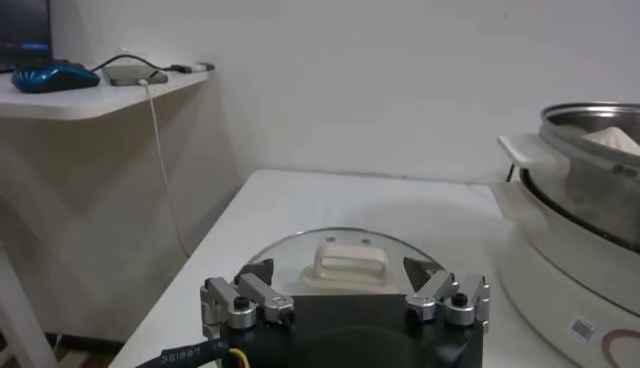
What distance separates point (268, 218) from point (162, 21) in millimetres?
462

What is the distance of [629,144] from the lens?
39.1 centimetres

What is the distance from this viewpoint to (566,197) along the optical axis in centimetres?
30.4

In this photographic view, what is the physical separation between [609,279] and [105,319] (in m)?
1.263

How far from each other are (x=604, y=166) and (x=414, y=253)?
25.7 cm

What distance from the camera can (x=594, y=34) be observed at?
57.0 centimetres

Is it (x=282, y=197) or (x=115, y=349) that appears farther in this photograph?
(x=115, y=349)

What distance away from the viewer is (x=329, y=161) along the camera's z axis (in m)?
0.735

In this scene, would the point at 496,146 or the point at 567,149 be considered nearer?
the point at 567,149

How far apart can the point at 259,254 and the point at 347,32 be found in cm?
44.0

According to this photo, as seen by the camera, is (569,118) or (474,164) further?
(474,164)

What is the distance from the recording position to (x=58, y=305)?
1054 mm

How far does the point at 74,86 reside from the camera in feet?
1.501

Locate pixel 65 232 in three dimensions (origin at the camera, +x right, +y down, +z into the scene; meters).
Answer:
(-0.714, 0.120, 0.916)

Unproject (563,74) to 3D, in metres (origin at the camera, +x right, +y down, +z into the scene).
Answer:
(0.449, -0.212, 0.602)

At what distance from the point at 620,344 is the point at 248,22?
0.703m

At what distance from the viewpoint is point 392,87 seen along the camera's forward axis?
65.3 centimetres

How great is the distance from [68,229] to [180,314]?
764mm

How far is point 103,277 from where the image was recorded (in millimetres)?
974

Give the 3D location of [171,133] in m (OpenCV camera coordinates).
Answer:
(-0.343, -0.129, 0.758)

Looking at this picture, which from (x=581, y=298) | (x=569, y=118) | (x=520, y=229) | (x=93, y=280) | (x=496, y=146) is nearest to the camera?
(x=581, y=298)

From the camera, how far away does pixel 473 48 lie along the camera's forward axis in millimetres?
604

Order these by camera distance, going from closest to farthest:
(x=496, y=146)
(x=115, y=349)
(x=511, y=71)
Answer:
(x=511, y=71) < (x=496, y=146) < (x=115, y=349)
